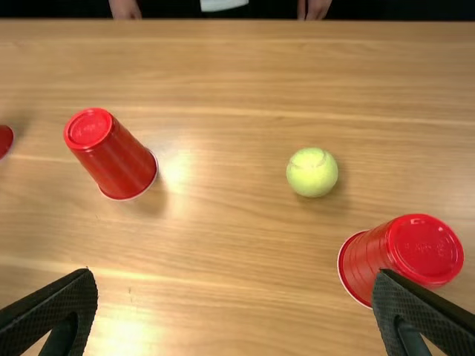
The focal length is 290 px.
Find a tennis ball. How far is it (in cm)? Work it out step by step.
Pixel: (312, 168)
Opposite edges: (286, 172), (338, 172)
Apparent size = 338 - 286 = 52 px
Physical size ~ 6.3 cm
Depth = focal length * physical size / apparent size = 290 * 6.3 / 52 = 35.1 cm
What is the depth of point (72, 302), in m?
0.083
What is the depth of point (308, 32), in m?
0.543
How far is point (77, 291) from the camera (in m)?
0.085
